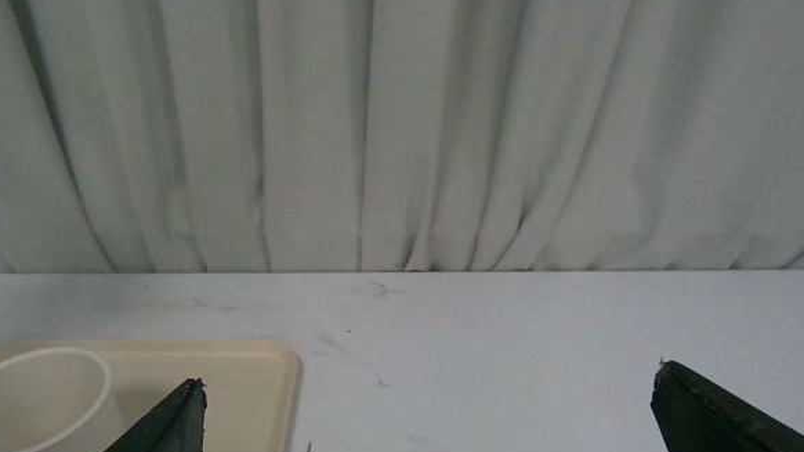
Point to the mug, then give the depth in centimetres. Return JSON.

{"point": [24, 404], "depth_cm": 35.2}

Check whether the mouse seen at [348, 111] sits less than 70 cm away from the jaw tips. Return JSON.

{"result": null}

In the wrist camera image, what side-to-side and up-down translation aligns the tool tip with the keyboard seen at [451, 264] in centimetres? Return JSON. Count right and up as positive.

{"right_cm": null, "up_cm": null}

